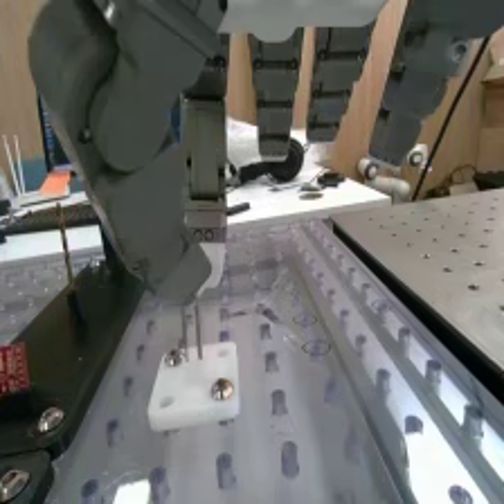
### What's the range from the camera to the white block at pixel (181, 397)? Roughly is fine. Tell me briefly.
It's 14 centimetres away.

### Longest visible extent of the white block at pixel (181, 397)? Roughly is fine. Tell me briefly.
I'd put the white block at pixel (181, 397) at 4 centimetres.

